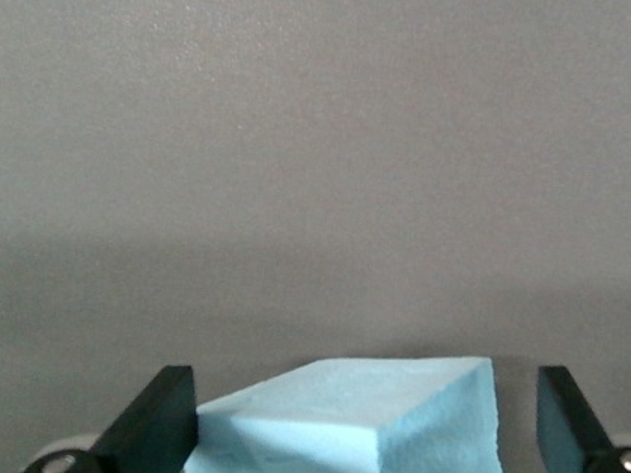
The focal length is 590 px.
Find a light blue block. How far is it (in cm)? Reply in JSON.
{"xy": [341, 449], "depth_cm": 12.8}
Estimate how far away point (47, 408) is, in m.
0.202
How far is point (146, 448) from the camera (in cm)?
12.2
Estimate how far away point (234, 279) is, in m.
0.195
